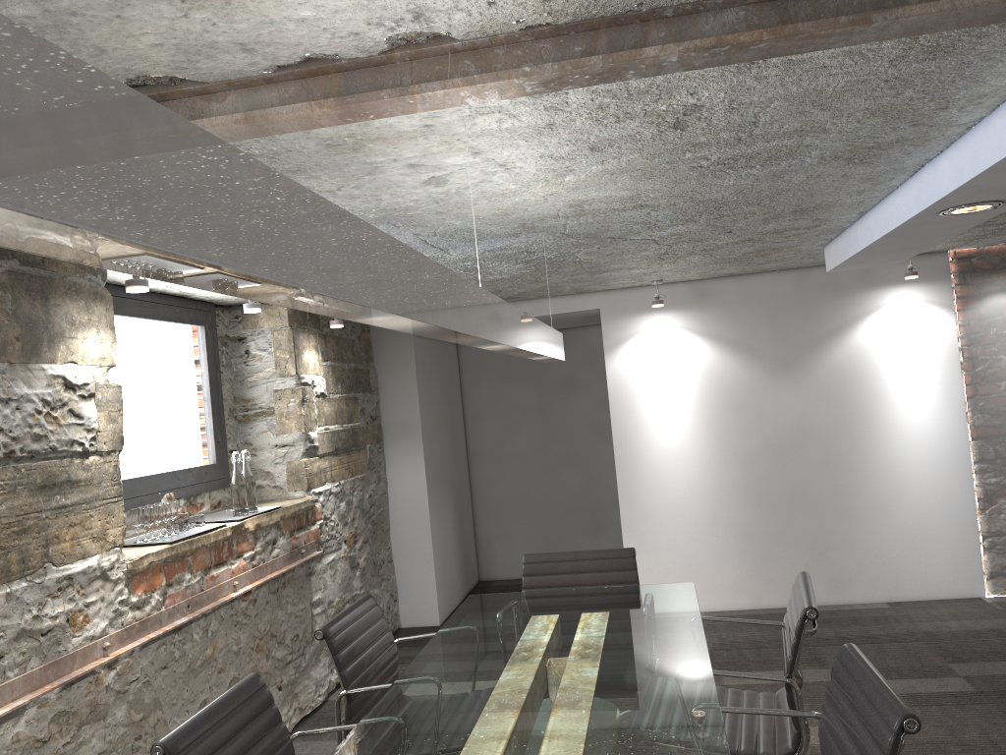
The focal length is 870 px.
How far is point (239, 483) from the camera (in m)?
4.026
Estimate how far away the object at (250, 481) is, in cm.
415.5
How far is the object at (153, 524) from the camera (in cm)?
345.4
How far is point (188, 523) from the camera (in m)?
3.631
